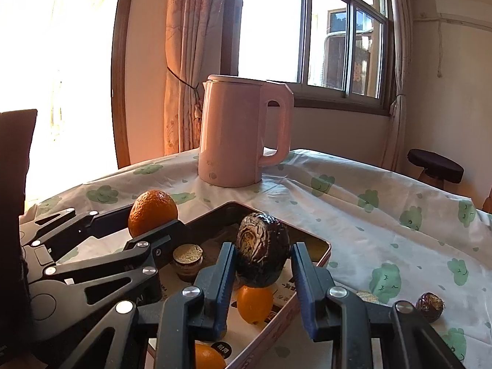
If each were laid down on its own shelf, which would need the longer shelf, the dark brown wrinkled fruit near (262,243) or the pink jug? The pink jug.
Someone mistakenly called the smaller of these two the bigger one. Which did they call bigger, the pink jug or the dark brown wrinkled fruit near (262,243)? The dark brown wrinkled fruit.
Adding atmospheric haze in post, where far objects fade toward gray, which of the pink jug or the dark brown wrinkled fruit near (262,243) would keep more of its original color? The dark brown wrinkled fruit.
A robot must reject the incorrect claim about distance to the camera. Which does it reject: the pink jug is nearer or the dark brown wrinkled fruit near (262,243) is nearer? The pink jug is nearer.
